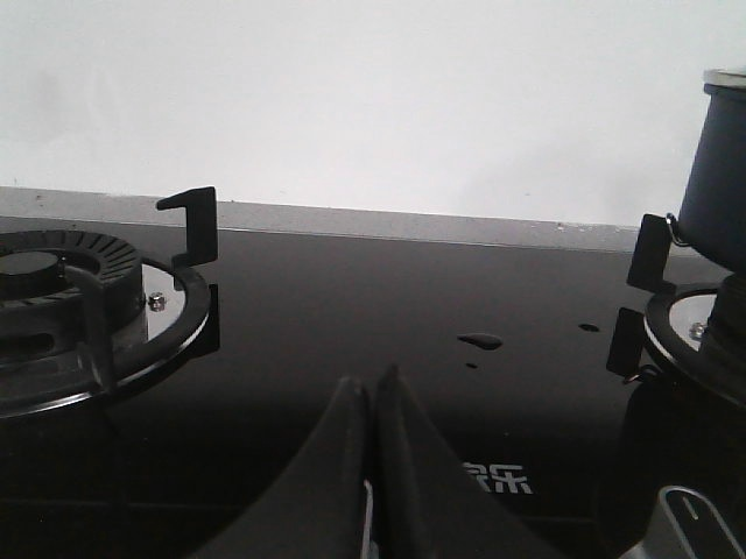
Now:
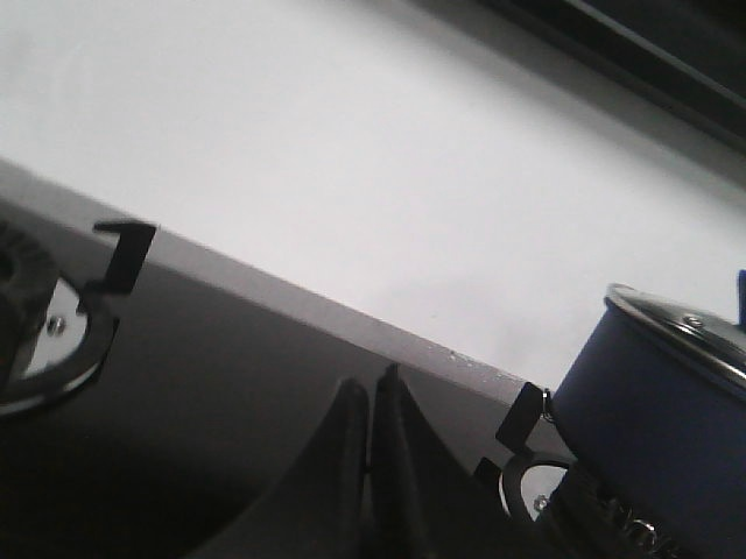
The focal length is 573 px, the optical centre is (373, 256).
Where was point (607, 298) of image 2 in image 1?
[708, 85]
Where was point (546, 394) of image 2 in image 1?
[669, 219]
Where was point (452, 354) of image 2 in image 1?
[560, 225]
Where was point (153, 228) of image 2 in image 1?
[211, 189]
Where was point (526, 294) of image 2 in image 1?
[620, 135]
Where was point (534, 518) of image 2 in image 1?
[695, 347]
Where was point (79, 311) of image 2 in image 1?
[176, 287]
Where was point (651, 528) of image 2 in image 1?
out of view
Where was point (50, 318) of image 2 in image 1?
[149, 297]
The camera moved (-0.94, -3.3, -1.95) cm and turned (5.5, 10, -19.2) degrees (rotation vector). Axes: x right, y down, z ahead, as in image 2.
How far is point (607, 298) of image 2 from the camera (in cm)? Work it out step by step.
In image 1: (708, 85)
Lens distortion: small
With the camera's turn undone = (708, 85) rotated by (-5.5, -10, 19.2) degrees = (607, 246)
Disparity in y = 246 - 298 = -52 px
Pixels from centre = 246 - 256 = -10 px
Depth = (focal length * move down - pixels from centre * move ahead) / disparity = (573 * (-3.3) - (-10) * (-1.95)) / (-52) = (-1890.9 - 19.5) / (-52) = -1910.4 / (-52) = 36.7 cm
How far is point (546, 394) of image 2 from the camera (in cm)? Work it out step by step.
In image 1: (669, 219)
Lens distortion: small
With the camera's turn undone = (669, 219) rotated by (-5.5, -10, 19.2) degrees = (542, 351)
Disparity in y = 351 - 394 = -43 px
Pixels from centre = 351 - 256 = 95 px
Depth = (focal length * move down - pixels from centre * move ahead) / disparity = (573 * (-3.3) - 95 * (-1.95)) / (-43) = (-1890.9 - (-185.25)) / (-43) = -1705.65 / (-43) = 39.7 cm
